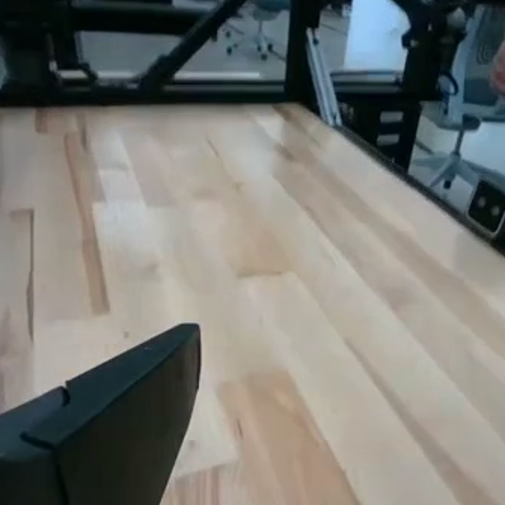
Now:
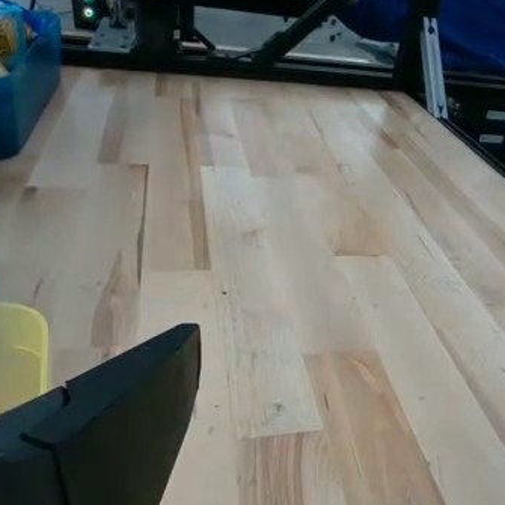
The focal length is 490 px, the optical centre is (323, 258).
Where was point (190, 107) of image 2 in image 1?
[76, 141]
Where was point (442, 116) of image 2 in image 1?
[337, 124]
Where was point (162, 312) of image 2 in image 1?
[59, 366]
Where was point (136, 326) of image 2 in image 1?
[31, 385]
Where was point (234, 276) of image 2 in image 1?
[135, 316]
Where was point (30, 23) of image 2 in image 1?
out of view
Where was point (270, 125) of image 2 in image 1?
[164, 152]
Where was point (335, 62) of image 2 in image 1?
[225, 79]
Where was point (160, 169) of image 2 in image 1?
[47, 212]
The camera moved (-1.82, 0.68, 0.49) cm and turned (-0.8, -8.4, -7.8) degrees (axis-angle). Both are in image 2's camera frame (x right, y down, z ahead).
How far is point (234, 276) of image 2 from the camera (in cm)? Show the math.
In image 1: (135, 316)
Lens distortion: small
Without the rotation = (135, 316) rotated by (0.8, 8.4, 7.8) degrees = (208, 287)
Parallax in x = 208 - 234 = -26 px
Pixels from centre = 208 - 323 = -115 px
Depth = (focal length * move right - pixels from centre * move ahead) / parallax = (490 * (-1.82) - (-115) * 0.49) / (-26) = (-891.8 - (-56.35)) / (-26) = -835.45 / (-26) = 32.1 cm
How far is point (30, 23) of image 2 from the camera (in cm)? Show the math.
In image 1: out of view, so can't triangulate
Depth ≈ 47.6 cm
